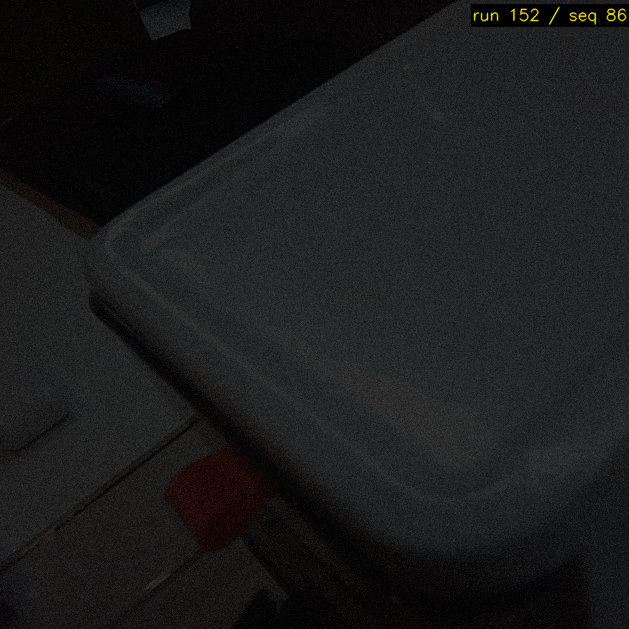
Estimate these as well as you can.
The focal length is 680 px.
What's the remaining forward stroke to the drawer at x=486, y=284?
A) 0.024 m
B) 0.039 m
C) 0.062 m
B)
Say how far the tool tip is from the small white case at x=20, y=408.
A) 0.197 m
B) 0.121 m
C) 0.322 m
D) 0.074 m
C)
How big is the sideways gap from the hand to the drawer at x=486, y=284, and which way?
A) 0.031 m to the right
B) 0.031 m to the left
A)
